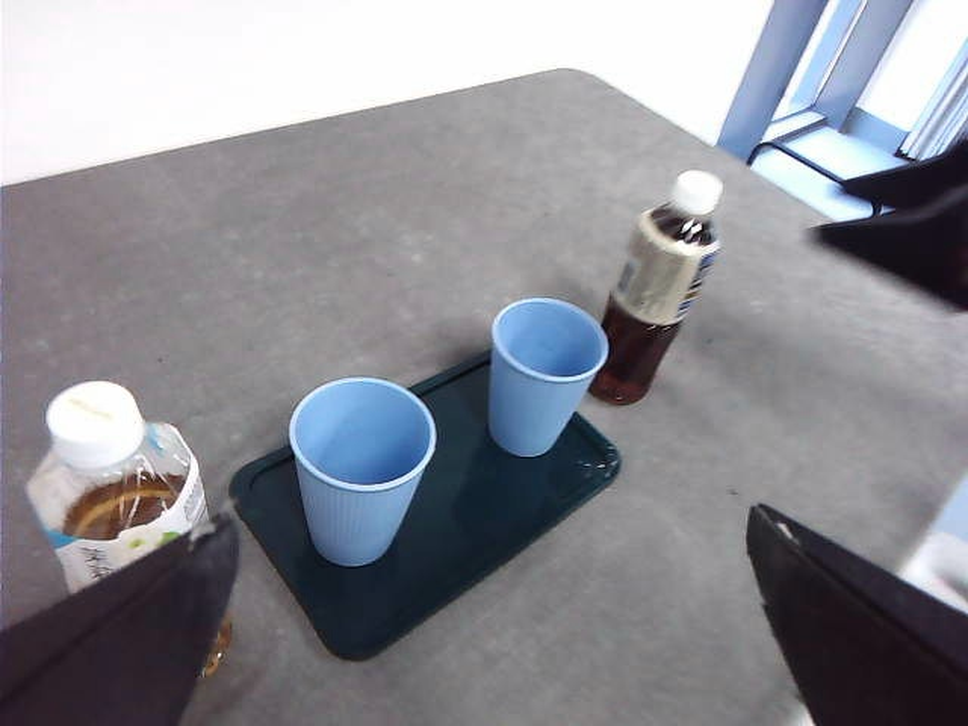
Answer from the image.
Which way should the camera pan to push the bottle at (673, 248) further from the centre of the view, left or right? Left
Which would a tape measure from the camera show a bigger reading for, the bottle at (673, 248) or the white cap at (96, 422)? The bottle
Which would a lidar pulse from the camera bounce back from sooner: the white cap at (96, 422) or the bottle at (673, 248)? The white cap
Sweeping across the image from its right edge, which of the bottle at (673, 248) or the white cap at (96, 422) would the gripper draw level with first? The bottle
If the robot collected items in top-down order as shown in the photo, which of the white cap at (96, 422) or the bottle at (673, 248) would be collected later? The white cap
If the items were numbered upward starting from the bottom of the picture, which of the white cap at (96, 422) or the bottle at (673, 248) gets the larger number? The bottle
